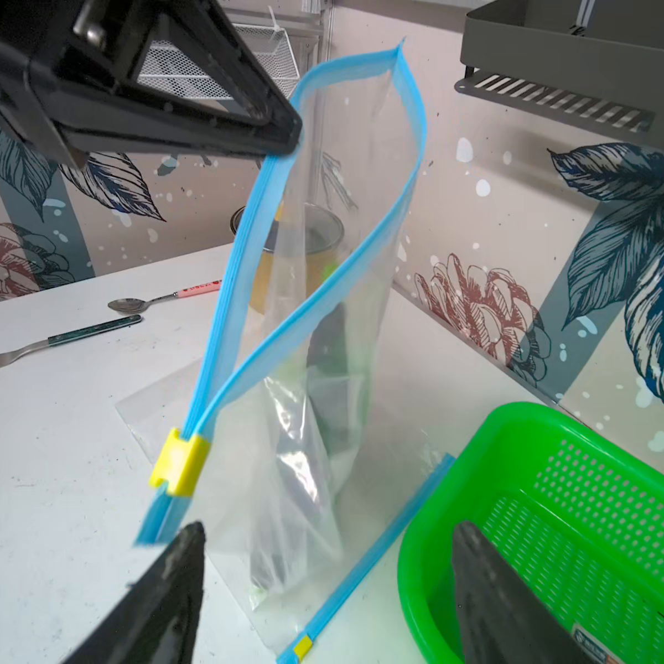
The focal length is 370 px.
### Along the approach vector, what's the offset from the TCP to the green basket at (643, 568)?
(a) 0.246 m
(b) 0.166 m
b

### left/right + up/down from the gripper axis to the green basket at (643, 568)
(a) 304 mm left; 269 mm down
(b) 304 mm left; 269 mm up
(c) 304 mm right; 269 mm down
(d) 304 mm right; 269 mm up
c

